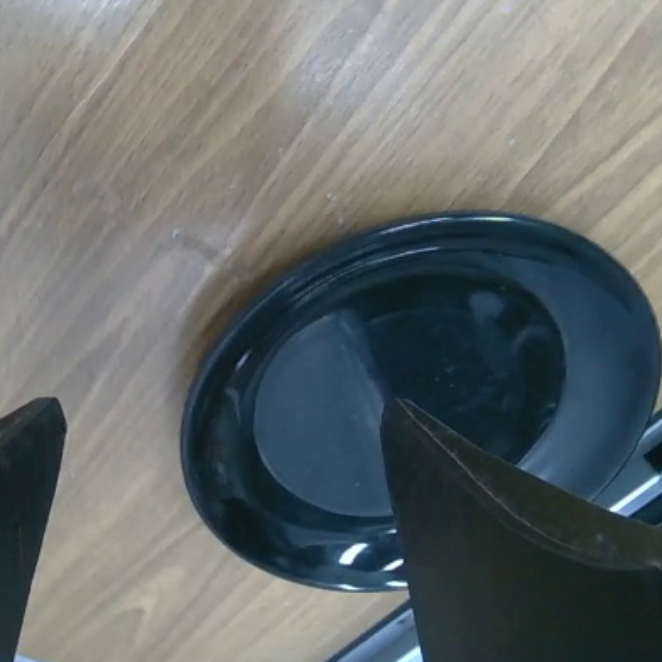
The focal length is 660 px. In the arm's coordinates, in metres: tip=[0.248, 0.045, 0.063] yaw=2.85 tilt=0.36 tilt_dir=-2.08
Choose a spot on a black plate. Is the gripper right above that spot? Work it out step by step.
Black plate: at (499, 321)
Going straight down, the gripper lands at: (215, 336)
Gap right in the picture ~ 0.085 m
Gap up in the picture ~ -0.005 m, after correcting for the viewing angle (in raw pixels, the point is above the landing spot)
Picture right, in the arm's axes = (cos(yaw), sin(yaw)) = (cos(2.85), sin(2.85)) = (-0.958, 0.287)
Picture up, in the arm's axes = (-sin(yaw), cos(yaw)) = (-0.287, -0.958)
Move = gap right * picture right + gap up * picture up = 0.085 * (-0.958, 0.287) + (-0.005) * (-0.287, -0.958) = (-0.080, 0.029) m
Goal = tip + move = (0.248, 0.045) + (-0.080, 0.029) = (0.168, 0.074) m
Distance to move = sqrt((-0.080)**2 + 0.029**2) = 0.085 m
Lined up (within 0.02 m)? 0.085 >= 0.02, so no
